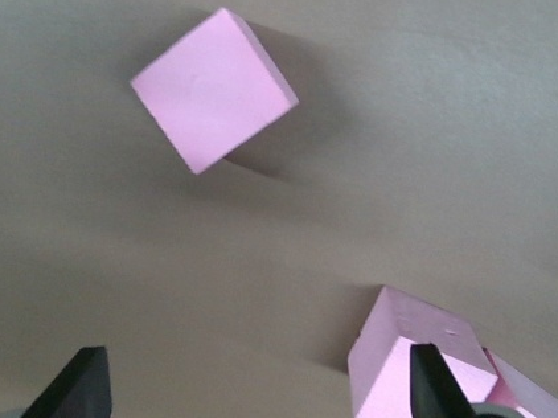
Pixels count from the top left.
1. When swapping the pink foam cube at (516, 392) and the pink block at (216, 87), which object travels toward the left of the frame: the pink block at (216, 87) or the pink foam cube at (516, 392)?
the pink foam cube
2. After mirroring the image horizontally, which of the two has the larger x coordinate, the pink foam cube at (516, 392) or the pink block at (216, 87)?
the pink block
